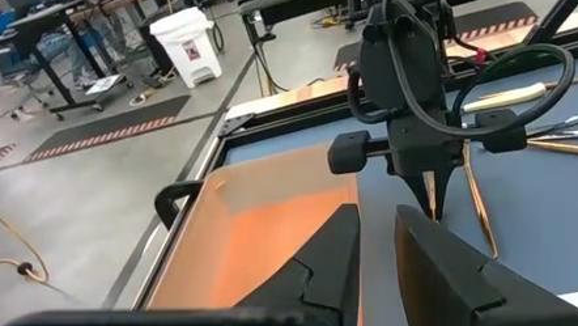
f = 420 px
**Question:** Of pixel (200, 157) and pixel (307, 47), which one is farther from the camera?
**Answer:** pixel (307, 47)

**Question:** Of pixel (134, 257) and pixel (300, 232), which one is farther from the camera?
**Answer:** pixel (134, 257)

**Question:** Of pixel (64, 259) and pixel (279, 60), which one is farther from the camera?
**Answer:** pixel (279, 60)

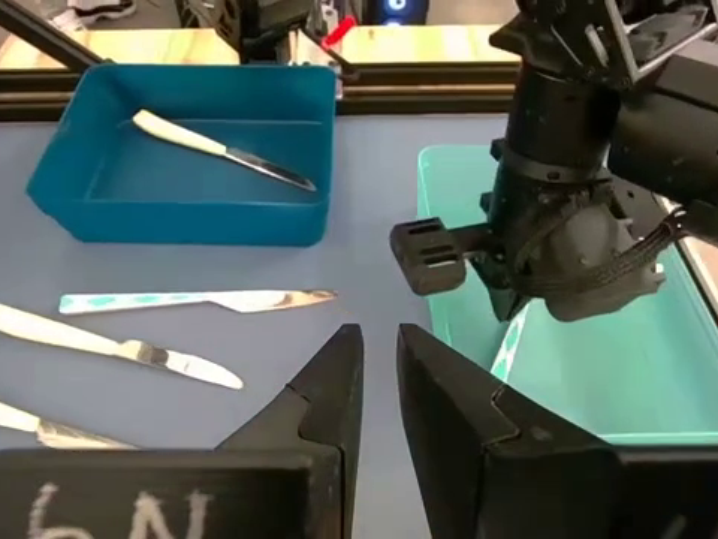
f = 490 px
**Question:** Of pixel (256, 190) and pixel (522, 373), which one is farther from the camera?
**Answer:** pixel (256, 190)

**Question:** Of pixel (416, 93) and pixel (234, 288), which one is farther from the camera?
**Answer:** pixel (416, 93)

**Question:** Of pixel (371, 174) and pixel (428, 249), which one is farther from the camera?
**Answer:** pixel (371, 174)

